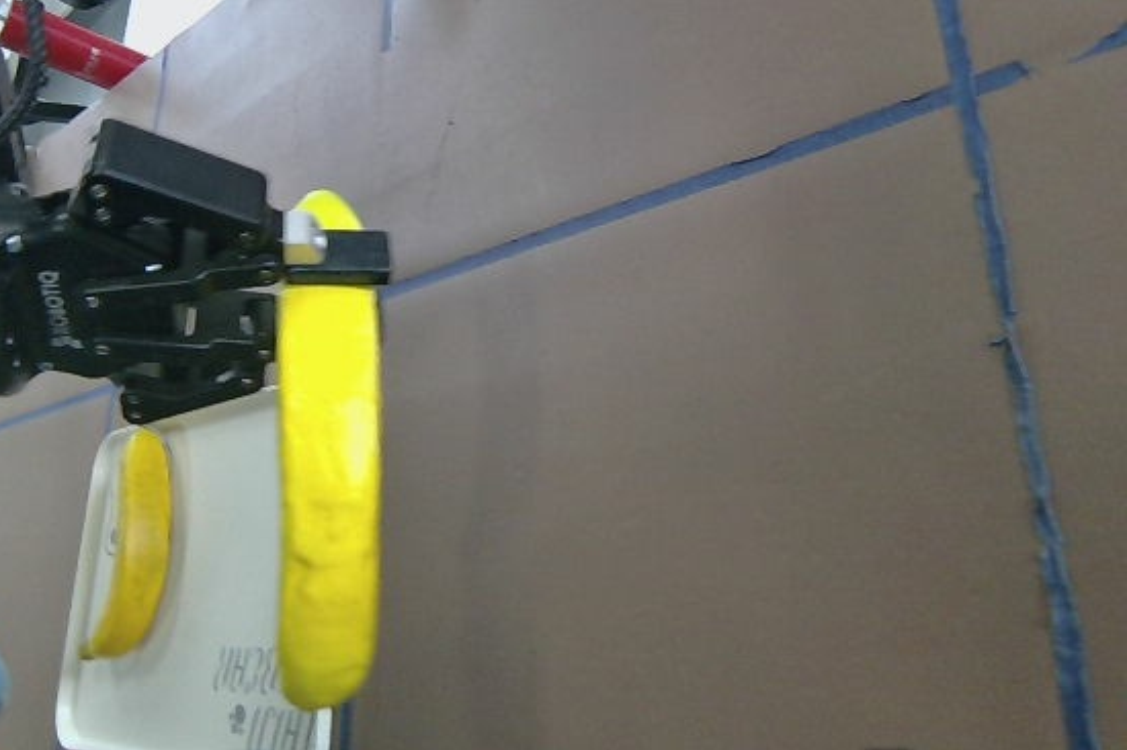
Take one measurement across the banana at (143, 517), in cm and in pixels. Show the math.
Physical span ≈ 17.6 cm
Edges: (114, 656), (160, 437)
Span in pixels = √((160 - 114)² + (656 - 437)²) = 224 px
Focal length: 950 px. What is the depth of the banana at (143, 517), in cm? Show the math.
Distance = focal length · physical span / span in pixels = 950 · 17.6 / 224 = 74.6 cm
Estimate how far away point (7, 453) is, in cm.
110.2
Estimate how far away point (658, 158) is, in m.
0.52
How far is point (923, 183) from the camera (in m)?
0.41
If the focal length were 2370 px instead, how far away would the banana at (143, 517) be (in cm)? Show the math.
Distance = focal length · physical span / span in pixels = 2370 · 17.6 / 224 = 186.2 cm
